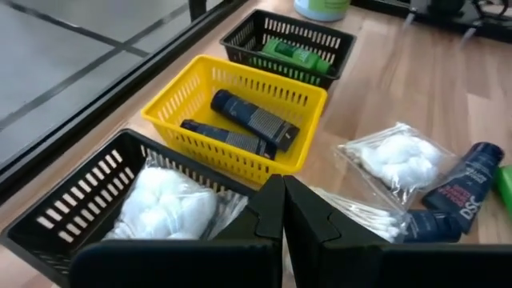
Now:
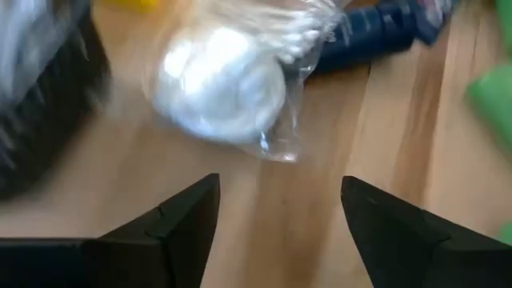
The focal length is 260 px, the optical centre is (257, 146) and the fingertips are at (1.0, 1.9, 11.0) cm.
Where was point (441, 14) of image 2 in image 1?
[471, 213]
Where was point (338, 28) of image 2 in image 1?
[409, 226]
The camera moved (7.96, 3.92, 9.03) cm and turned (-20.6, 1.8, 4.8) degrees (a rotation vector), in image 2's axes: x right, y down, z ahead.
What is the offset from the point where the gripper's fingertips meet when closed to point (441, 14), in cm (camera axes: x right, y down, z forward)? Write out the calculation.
In image 1: (471, 213)
Lens distortion: small
Corrected for the turn = (471, 213) rotated by (20.6, -1.8, -4.8) degrees = (456, 101)
Parallax in y = 101 - 14 = 87 px
Pixels from centre = 101 - 146 = -45 px
Depth = (focal length · move down - pixels from centre · move ahead) / parallax = (260 · 3.92 - (-45) · 9.03) / 87 = (1019.2 - (-406.35)) / 87 = 1425.55 / 87 = 16.4 cm
Right of the camera ≈ 11.7 cm
Down from the camera ≈ -8.5 cm
From the fingertips = (right, down, depth) - fingertips = (11.7, -8.5, 16.4) - (1.0, 1.9, 11.0) = (10.7, -10.4, 5.4) cm
Would closing now pinch that exact spot? no
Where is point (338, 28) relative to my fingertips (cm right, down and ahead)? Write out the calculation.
In image 1: (409, 226)
Lens distortion: small
Corrected for the turn = (409, 226) rotated by (20.6, -1.8, -4.8) degrees = (395, 118)
Parallax in y = 118 - 28 = 90 px
Pixels from centre = 118 - 146 = -28 px
Depth = (focal length · move down - pixels from centre · move ahead) / parallax = (260 · 3.92 - (-28) · 9.03) / 90 = (1019.2 - (-252.84)) / 90 = 1272.04 / 90 = 14.1 cm
Right of the camera = (x - centre x) · depth / focal length = (338 - 257) · 14.1 / 260 = 4.4 cm
Down from the camera = (y - centre y) · depth / focal length = (28 - 146) · 14.1 / 260 = -6.4 cm
From the fingertips = (right, down, depth) - fingertips = (4.4, -6.4, 14.1) - (1.0, 1.9, 11.0) = (3.4, -8.3, 3.1) cm
Would closing now pinch that exact spot? no
